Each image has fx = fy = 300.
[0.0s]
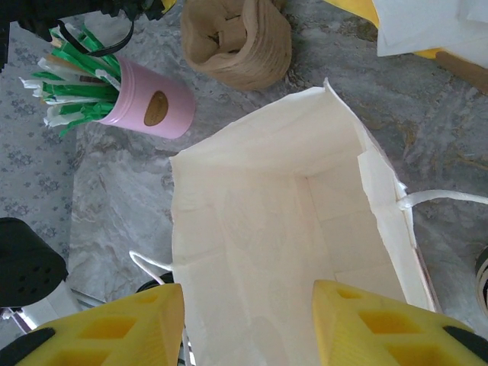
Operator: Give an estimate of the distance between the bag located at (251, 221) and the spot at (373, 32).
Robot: roughly 308 mm
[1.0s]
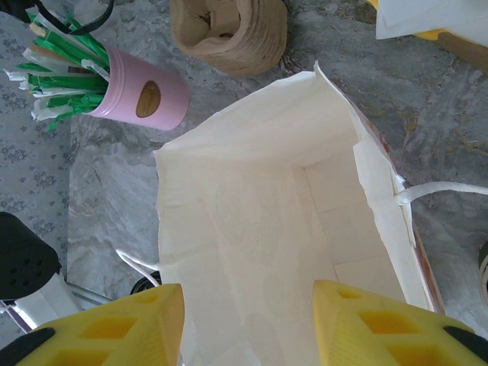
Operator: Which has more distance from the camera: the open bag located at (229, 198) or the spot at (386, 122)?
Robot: the spot at (386, 122)
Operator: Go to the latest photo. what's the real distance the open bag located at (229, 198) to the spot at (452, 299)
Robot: roughly 283 mm
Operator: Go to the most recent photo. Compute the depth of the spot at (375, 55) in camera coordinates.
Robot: roughly 370 mm
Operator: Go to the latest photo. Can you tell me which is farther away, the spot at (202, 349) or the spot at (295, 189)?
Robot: the spot at (295, 189)
